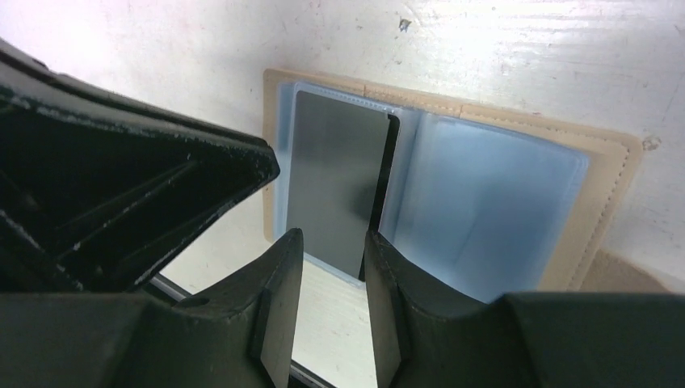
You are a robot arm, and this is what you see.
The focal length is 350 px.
If x were measured leftward from the right edge, which of the tan card holder near (612, 149) and the image centre would have the higher x, the centre or the object?

the centre

Would the centre of the photo get closer to the tan card holder near (612, 149) if the tan card holder near (612, 149) were nudged slightly leftward?

yes

